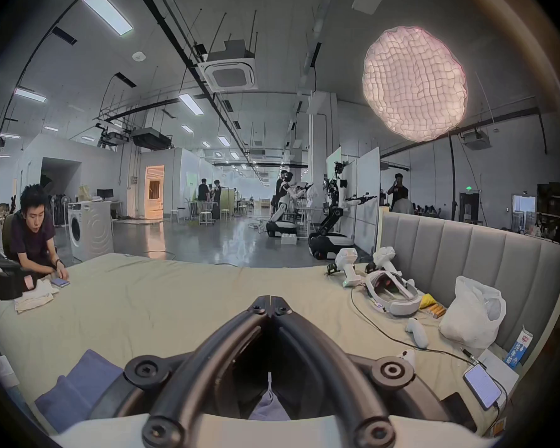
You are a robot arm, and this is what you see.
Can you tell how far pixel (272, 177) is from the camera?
278.7 in

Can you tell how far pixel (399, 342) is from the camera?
15.3 in

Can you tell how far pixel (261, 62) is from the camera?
144.0 in

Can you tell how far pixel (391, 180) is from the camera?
282.1 in

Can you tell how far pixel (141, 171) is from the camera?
229.9 in

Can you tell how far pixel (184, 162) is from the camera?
245.7 in

